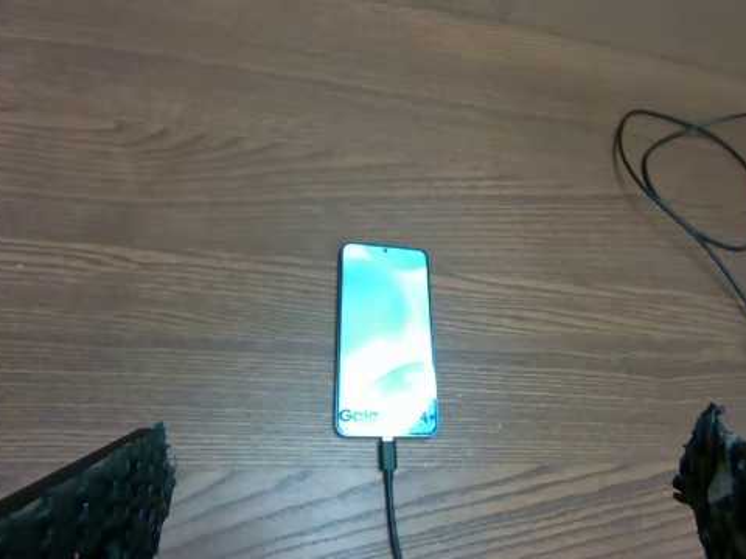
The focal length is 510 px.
Question: How far forward until the jaws are level with the phone seen at (386, 337)? Report lengths in centimeters.
Answer: 26.3 centimeters ahead.

Question: Please say whether the phone seen at (386, 337) lies to the right of the robot's hand.
Answer: No

